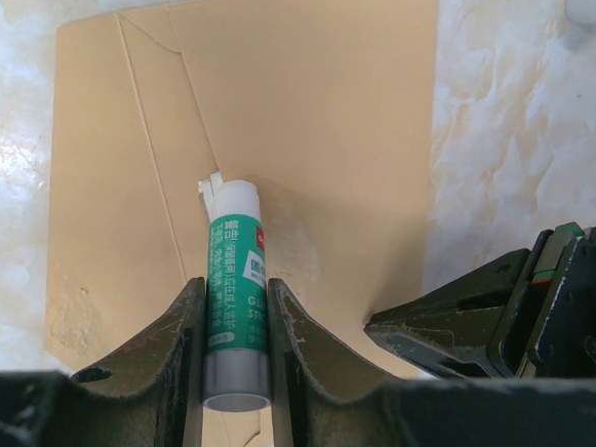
Between the surface at (182,12) and the surface at (119,0), how far is it? 19 mm
How far does the surface at (182,12) lie from the point of view of this shot? 138 mm
Next, the distance between the surface at (45,12) and the surface at (477,63). 155 mm
Quick one: depth of the surface at (187,165)? 159 mm
Judge whether the surface at (477,63) lies more than 70 mm away from the camera. yes
From the camera, how far is the surface at (119,0)? 131 mm
